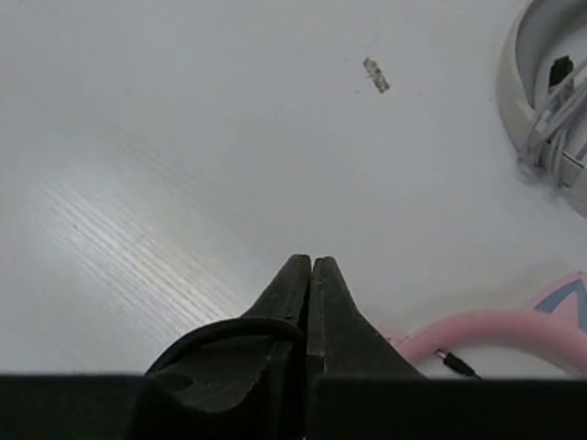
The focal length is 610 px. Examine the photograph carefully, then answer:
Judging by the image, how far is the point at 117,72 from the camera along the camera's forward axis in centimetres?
45.0

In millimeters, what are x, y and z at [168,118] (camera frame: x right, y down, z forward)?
(-88, -72, 438)

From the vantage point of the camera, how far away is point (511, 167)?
0.427 m

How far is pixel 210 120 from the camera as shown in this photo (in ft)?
1.437

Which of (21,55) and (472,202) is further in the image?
(21,55)

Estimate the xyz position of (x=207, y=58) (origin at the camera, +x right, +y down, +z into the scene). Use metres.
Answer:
(-0.063, -0.121, 0.455)

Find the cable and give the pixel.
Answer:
(200,344)

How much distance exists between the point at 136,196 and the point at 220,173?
5.8 cm

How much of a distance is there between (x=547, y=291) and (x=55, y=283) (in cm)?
31.0

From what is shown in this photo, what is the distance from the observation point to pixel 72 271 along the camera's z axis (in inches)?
15.87

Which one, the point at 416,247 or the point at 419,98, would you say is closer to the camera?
the point at 416,247

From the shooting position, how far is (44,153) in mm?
429

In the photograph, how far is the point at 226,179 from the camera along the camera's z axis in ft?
1.390

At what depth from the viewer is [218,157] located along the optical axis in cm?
42.9

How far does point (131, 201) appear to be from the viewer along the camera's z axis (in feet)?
1.373

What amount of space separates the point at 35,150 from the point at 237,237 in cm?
15.4

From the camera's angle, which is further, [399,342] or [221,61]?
[221,61]

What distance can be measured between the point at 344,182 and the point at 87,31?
8.86 inches
